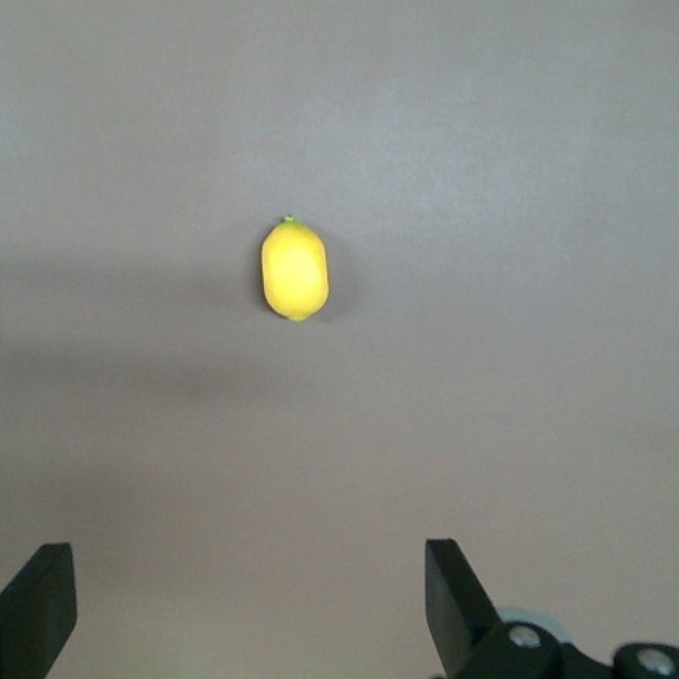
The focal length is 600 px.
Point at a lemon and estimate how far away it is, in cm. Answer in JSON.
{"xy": [295, 266], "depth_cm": 50.4}
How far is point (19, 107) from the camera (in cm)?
54.0
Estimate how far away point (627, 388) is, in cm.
57.7
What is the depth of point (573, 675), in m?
0.100
